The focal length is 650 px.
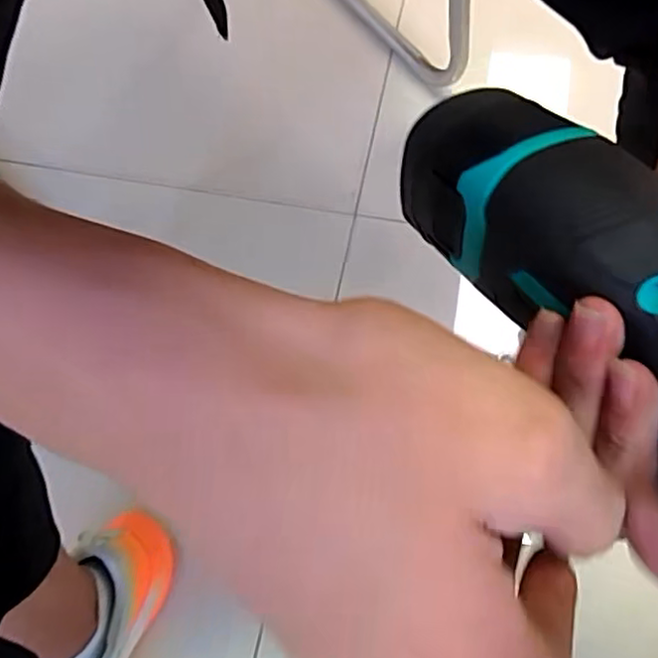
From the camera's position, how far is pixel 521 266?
175mm

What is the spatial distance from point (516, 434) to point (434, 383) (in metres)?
0.017

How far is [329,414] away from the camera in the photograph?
0.384 feet

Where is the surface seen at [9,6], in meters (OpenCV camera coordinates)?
(-0.158, -0.161, 0.350)

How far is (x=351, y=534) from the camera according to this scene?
0.385ft

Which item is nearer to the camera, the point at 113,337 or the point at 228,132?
the point at 113,337

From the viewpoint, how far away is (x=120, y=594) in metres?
0.537

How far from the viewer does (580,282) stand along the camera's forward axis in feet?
0.521

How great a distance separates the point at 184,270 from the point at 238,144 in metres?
0.794

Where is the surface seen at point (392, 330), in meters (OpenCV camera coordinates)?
(0.012, 0.000, 0.122)

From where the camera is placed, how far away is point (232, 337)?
0.119 meters

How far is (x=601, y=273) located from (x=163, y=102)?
30.03 inches

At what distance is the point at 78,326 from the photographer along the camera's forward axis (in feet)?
0.378

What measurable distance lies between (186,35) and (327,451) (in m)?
0.862

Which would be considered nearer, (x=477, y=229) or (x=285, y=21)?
(x=477, y=229)

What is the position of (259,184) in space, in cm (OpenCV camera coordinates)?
(-8.7, -18.9, 87.1)

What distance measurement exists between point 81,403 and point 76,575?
18.00 inches

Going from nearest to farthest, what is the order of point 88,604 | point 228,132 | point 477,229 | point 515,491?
point 515,491 < point 477,229 < point 88,604 < point 228,132

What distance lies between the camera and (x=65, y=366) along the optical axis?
117mm

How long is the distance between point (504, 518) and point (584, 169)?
0.103 metres

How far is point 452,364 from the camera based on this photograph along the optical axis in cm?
11.7

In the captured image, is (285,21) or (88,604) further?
(285,21)

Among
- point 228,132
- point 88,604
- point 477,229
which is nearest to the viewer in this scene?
point 477,229
